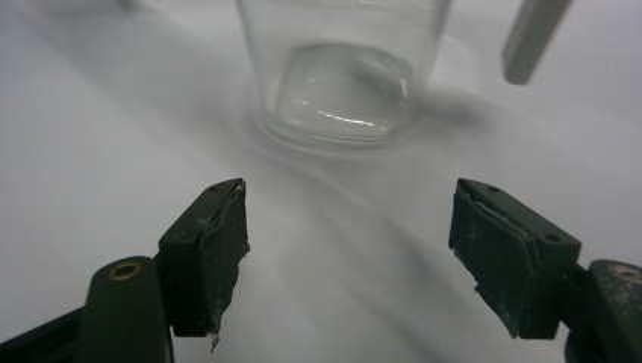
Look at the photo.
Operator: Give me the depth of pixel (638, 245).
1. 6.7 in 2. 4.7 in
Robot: 2.
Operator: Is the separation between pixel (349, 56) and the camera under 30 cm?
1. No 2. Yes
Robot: 2.
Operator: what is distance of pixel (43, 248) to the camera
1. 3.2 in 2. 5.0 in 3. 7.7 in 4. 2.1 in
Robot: 2.
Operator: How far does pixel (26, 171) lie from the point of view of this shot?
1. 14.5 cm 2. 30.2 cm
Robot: 1.
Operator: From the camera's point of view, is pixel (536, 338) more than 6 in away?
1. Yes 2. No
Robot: 2.
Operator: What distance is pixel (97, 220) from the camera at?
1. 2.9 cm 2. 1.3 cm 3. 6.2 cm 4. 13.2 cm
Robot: 4.
